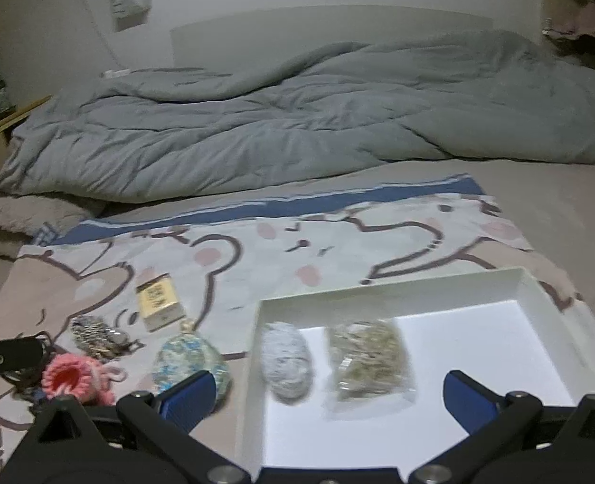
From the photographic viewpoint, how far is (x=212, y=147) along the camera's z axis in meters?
0.76

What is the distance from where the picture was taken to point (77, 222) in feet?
2.41

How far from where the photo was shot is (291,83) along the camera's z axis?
0.96m

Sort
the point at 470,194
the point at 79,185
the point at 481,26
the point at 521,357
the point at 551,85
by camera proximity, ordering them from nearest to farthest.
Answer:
the point at 521,357 → the point at 470,194 → the point at 79,185 → the point at 551,85 → the point at 481,26

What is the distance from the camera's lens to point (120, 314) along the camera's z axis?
45.7 cm

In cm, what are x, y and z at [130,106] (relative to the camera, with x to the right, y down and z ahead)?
(-47.4, -39.3, 87.1)

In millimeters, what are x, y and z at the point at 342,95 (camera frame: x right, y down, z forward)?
(103, -366, 821)

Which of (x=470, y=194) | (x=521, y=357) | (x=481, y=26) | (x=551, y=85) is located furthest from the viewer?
(x=481, y=26)

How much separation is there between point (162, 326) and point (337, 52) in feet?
3.11

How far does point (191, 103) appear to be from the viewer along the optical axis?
0.95 meters

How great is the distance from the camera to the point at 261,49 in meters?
1.09

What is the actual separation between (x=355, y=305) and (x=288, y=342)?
0.09 meters

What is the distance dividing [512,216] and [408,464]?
48.4cm

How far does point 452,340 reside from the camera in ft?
1.12

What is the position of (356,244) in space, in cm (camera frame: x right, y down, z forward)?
(8.6, 0.3, 51.3)

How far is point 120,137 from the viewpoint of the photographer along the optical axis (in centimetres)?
76.8

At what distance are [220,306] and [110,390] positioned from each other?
0.18m

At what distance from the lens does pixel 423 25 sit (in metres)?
1.04

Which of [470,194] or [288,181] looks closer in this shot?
[470,194]

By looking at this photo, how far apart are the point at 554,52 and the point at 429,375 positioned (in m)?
1.50

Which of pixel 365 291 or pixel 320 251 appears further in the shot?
pixel 320 251

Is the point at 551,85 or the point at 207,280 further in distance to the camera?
the point at 551,85

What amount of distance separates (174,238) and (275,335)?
12.57 inches
